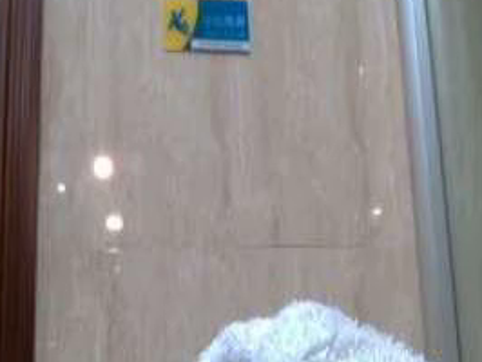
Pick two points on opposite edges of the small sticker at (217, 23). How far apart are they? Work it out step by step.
True size ≈ 11.0 cm
Opposite edges: (163, 23), (249, 23)
Apparent size = 249 - 163 = 86 px
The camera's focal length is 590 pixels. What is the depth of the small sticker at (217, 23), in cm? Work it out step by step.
Depth = focal length * true size / apparent size = 590 * 11.0 / 86 = 75.5 cm
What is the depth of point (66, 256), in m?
0.688
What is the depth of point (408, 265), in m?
0.744
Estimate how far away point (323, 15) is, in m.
0.790
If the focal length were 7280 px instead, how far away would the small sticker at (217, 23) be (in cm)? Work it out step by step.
Depth = focal length * true size / apparent size = 7280 * 11.0 / 86 = 931.2 cm
